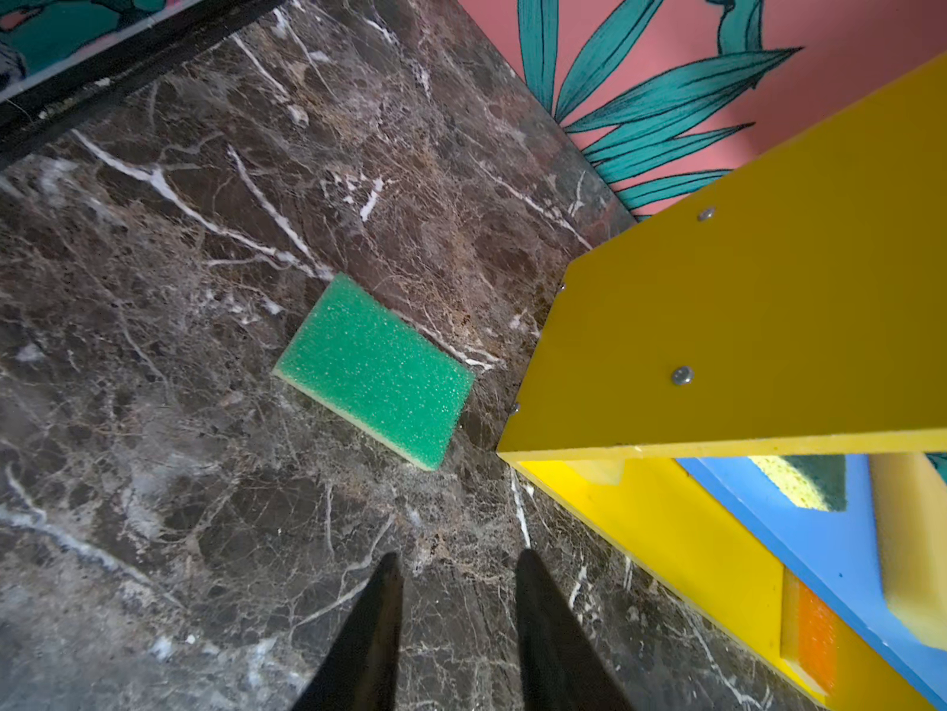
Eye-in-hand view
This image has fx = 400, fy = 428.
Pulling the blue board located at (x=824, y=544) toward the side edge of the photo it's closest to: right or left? right
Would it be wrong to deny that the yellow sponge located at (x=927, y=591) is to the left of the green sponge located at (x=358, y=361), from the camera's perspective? no
